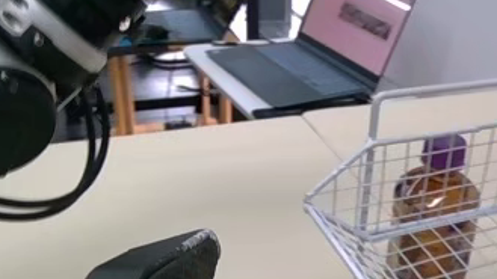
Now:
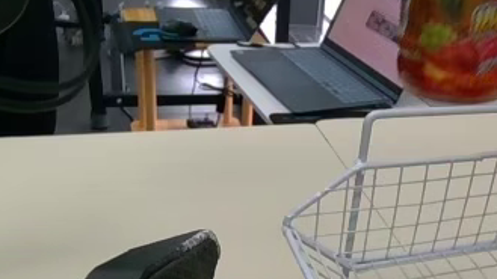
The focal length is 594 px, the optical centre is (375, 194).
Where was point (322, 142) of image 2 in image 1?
[310, 133]
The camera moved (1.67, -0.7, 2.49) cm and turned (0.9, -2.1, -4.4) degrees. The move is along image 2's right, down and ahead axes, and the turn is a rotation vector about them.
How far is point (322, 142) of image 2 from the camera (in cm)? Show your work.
Match in image 1: (310, 133)
Lens distortion: small
With the camera's turn undone = (310, 133) rotated by (-0.9, 2.1, 4.4) degrees = (337, 139)
Shift in x = 337 − 322 = 15 px
Pixels from centre = 337 − 375 = -38 px
Depth = (focal length × move right − pixels from centre × move ahead) ÷ shift = (594 × 1.67 − (-38) × 2.49) ÷ 15 = (991.98 − (-94.62)) ÷ 15 = 1086.6 ÷ 15 = 72.4 cm
